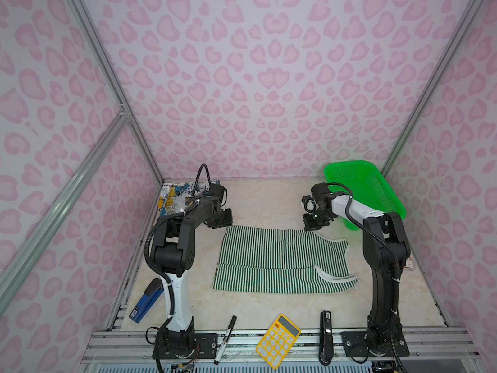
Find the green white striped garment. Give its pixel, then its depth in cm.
(293, 260), 93.4 cm
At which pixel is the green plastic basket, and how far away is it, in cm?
(362, 177), 120.8 cm
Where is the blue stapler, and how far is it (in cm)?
(147, 301), 80.4 cm
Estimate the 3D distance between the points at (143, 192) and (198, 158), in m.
0.313
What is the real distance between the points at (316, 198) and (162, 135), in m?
0.747
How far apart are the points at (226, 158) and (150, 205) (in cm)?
45.8
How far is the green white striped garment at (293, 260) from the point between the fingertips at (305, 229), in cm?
15.3
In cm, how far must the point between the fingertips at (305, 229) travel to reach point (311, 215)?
11.1
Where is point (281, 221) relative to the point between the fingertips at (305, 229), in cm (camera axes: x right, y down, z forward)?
-9.6, -3.0, 5.0
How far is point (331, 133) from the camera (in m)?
1.067
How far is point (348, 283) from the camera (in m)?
0.854
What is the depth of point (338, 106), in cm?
97.6
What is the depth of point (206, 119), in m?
1.011
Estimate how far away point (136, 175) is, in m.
1.057
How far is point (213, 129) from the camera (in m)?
1.053
